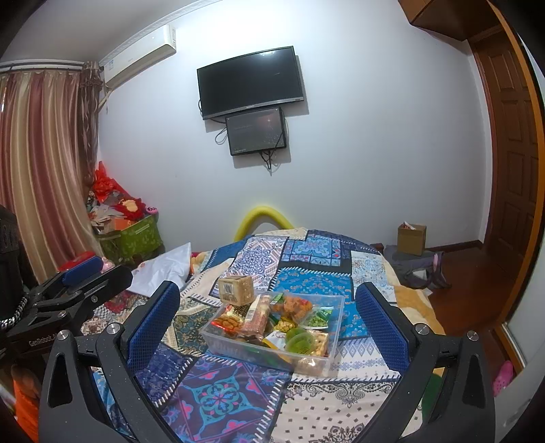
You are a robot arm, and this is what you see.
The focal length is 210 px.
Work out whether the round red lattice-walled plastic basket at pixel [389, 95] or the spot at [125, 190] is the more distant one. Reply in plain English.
I don't see any round red lattice-walled plastic basket in this image.
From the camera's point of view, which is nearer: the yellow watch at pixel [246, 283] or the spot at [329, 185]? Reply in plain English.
There isn't a yellow watch in this view.
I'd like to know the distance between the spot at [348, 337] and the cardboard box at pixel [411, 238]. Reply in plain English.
It's about 110 centimetres.
